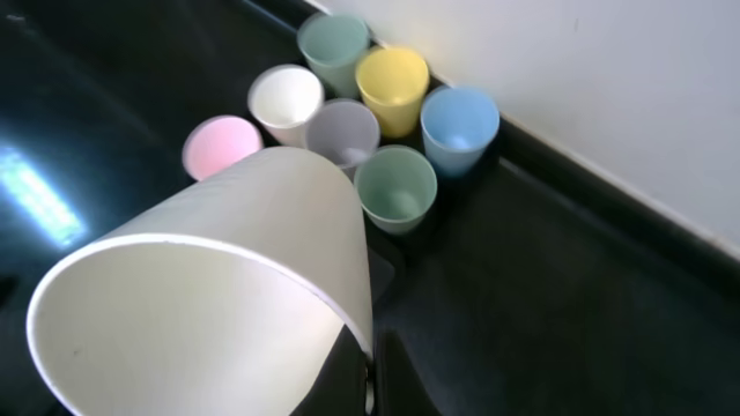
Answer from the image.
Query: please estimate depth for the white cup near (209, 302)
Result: approx. 12.3 centimeters
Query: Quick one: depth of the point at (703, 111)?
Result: approx. 26.5 centimeters
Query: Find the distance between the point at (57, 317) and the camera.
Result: approx. 8.2 centimeters
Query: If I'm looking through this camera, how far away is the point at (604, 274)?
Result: approx. 37.5 centimeters
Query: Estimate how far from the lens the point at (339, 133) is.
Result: approx. 38.4 centimeters
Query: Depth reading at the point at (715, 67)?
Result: approx. 24.0 centimeters
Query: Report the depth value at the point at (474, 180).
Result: approx. 41.8 centimeters
